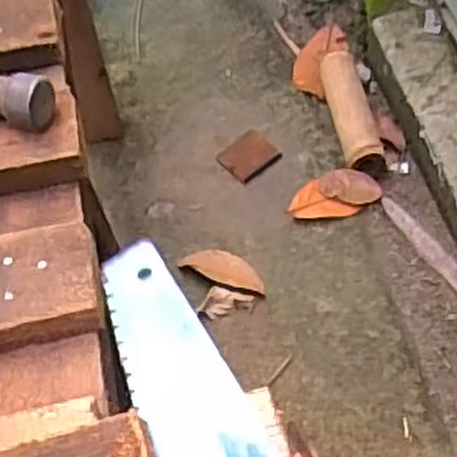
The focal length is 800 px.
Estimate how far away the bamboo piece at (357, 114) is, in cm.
103.5
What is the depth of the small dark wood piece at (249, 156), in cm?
101.6
